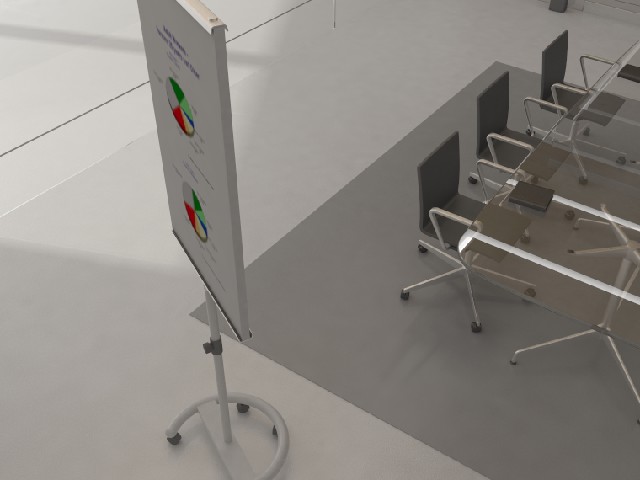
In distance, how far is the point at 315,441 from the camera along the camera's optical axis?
335cm

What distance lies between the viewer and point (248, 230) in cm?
455

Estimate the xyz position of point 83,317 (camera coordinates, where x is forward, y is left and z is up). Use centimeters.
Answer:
(397, 123, -40)

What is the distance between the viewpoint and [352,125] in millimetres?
5535

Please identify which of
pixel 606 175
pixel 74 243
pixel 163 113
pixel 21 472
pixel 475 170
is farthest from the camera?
pixel 475 170

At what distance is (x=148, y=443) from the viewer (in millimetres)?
3354

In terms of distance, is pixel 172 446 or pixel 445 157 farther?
pixel 445 157

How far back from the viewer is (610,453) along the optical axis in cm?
328

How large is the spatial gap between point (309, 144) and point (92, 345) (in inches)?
86.9

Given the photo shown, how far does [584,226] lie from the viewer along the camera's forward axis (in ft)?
11.1

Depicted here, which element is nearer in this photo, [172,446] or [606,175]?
[172,446]

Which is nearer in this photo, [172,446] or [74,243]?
[172,446]

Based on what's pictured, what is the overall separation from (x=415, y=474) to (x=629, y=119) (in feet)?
7.81

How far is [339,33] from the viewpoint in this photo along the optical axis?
22.4 ft

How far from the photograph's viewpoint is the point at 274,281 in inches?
164

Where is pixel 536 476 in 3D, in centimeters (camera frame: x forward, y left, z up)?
(320, -94, -102)

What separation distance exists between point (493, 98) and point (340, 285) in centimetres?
144

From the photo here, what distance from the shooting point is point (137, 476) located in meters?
3.22

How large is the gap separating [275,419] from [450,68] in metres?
3.94

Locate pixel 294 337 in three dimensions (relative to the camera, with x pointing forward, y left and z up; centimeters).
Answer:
(385, 13, -50)

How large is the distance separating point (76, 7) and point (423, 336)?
282 centimetres

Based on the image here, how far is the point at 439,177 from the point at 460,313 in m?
0.74

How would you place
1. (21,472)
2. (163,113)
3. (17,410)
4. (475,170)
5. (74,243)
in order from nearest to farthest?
(163,113) → (21,472) → (17,410) → (74,243) → (475,170)
